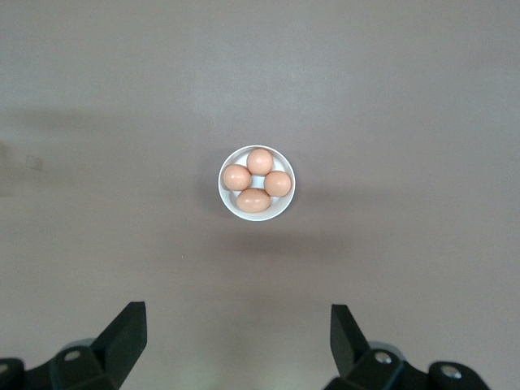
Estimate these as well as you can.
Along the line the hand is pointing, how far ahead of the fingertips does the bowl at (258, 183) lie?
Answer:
Approx. 14.5 in
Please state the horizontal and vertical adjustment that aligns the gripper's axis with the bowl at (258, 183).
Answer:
Right by 0.3 in; up by 1.5 in
